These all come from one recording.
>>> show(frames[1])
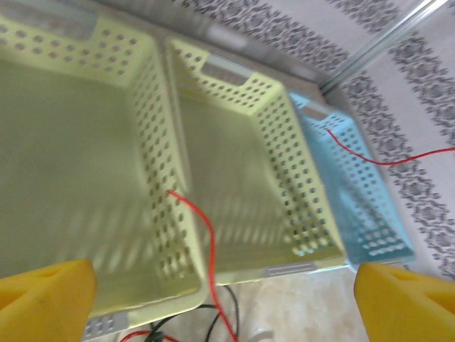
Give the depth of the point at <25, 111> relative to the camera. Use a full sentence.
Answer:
The point at <25, 111> is at a depth of 278 mm.
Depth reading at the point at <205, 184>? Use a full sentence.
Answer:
The range from the camera to the point at <205, 184> is 371 mm.
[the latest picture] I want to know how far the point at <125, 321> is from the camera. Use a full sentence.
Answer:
Along the camera's viewing axis, the point at <125, 321> is 173 mm out.
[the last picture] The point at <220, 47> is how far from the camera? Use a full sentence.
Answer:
The distance between the lens and the point at <220, 47> is 589 mm.
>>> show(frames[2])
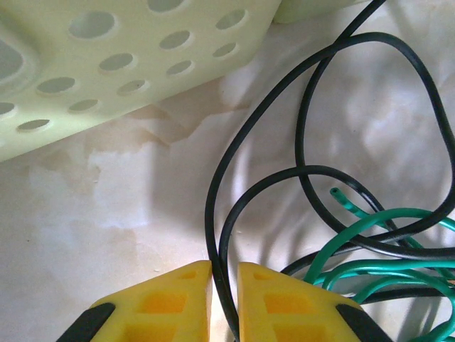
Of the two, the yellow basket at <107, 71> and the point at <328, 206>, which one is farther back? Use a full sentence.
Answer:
Looking at the yellow basket at <107, 71> and the point at <328, 206>, the one further back is the point at <328, 206>.
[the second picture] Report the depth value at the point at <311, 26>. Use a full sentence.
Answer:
The point at <311, 26> sits 114 mm from the camera.
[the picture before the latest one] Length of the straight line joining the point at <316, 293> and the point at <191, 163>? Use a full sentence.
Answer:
The distance from the point at <316, 293> to the point at <191, 163> is 259 mm.
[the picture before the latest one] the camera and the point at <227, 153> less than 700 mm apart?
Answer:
yes
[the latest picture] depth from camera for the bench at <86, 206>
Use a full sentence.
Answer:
Along the camera's viewing axis, the bench at <86, 206> is 101 mm out.
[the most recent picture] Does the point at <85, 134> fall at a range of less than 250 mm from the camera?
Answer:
yes
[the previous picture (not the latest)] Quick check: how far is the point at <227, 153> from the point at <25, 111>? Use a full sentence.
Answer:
In the real scene, the point at <227, 153> and the point at <25, 111> are separated by 254 mm, point to point.
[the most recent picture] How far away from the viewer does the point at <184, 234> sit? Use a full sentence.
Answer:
The point at <184, 234> appears at a camera distance of 103 mm.
